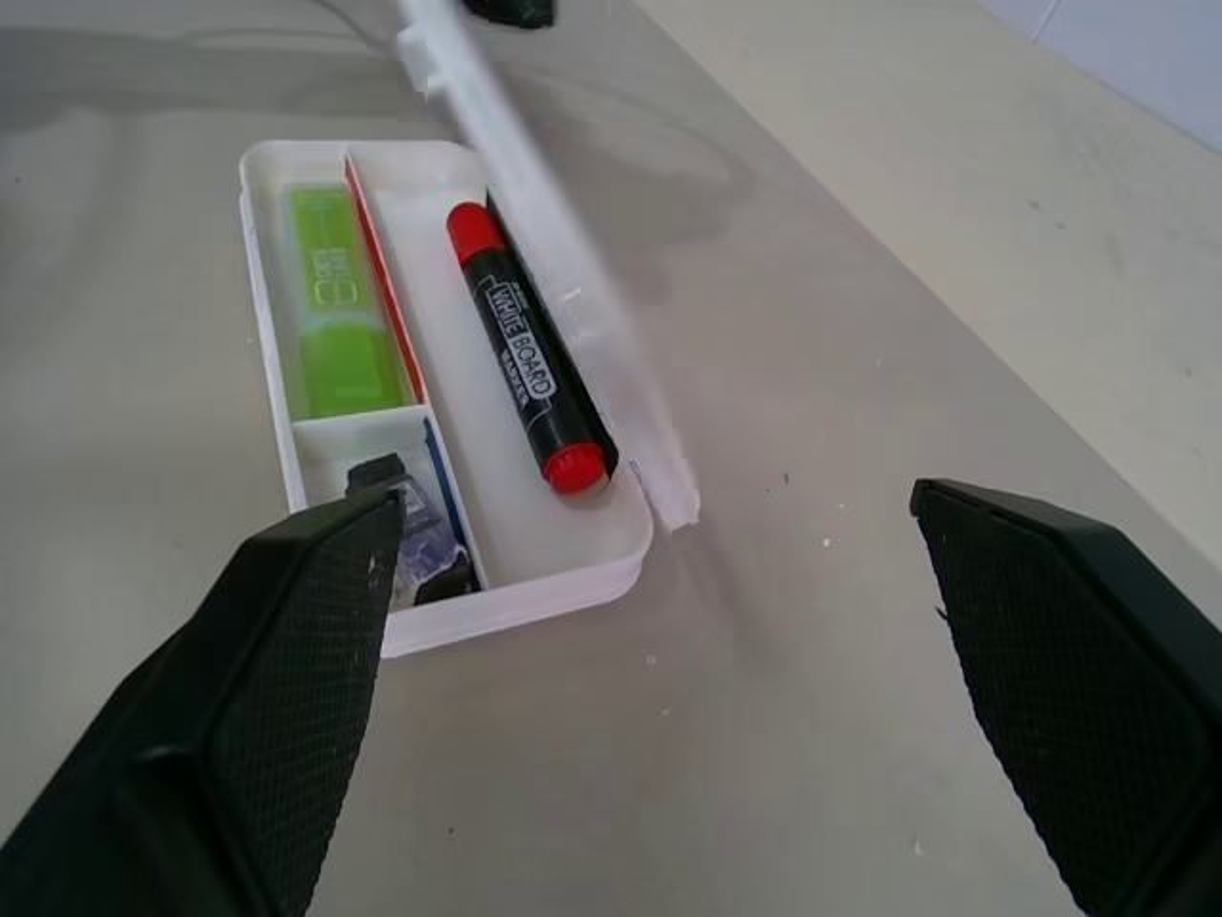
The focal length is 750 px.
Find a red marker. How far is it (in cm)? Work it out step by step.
Location: (526, 375)
Endpoints: (497, 358), (557, 334)
Size in pixels = √((557 - 497)² + (358 - 334)²) = 65 px
True size ≈ 2.0 cm
Depth = focal length · true size / size in pixels = 750 · 2.0 / 65 = 23.1 cm
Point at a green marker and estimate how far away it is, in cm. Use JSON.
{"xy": [338, 298], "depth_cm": 23.6}
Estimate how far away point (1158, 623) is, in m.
0.063
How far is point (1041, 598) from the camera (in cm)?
7.5
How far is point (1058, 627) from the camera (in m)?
0.072
